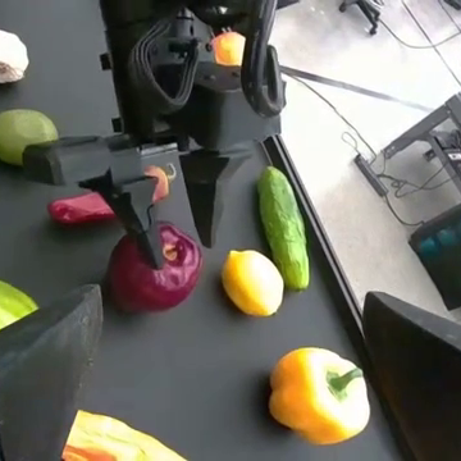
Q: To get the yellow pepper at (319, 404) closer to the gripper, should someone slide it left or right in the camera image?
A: left
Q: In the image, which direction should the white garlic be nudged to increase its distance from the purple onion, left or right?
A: left
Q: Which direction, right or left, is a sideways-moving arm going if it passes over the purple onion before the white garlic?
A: left
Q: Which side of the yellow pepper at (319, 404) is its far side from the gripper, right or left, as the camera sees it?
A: right
